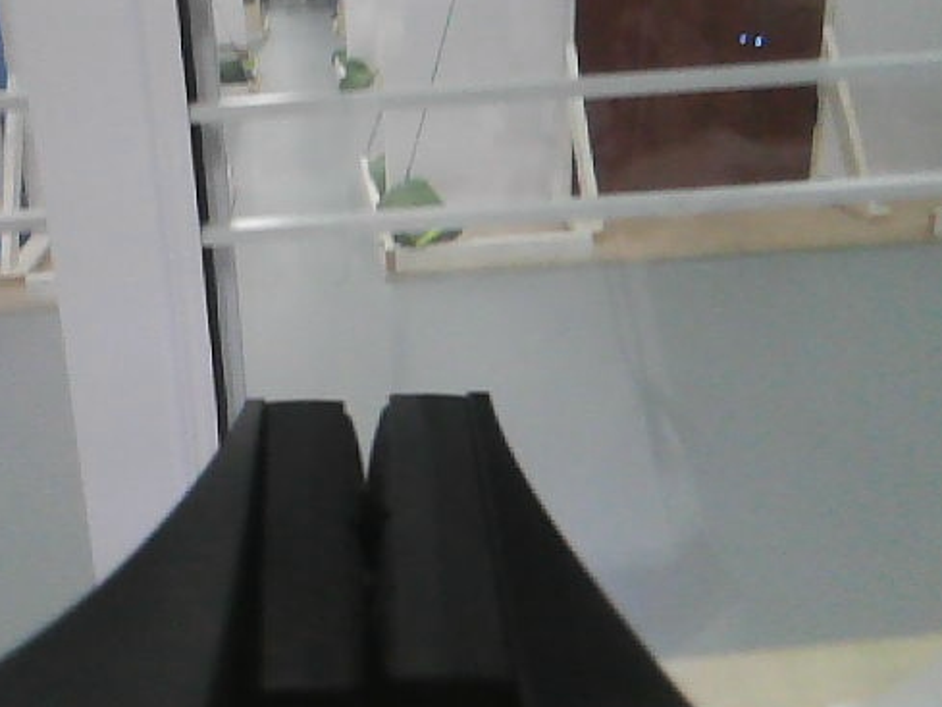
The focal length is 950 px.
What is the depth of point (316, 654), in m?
0.077
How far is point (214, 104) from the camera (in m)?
0.497
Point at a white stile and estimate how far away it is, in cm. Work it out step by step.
Pixel: (95, 185)
Edges: (40, 187), (191, 163)
Apparent span = √((191 − 40)² + (187 − 163)²) = 153 px
True span ≈ 7.9 cm
Depth = focal length × true span / apparent span = 950 × 7.9 / 153 = 49.1 cm
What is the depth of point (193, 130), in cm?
50.0
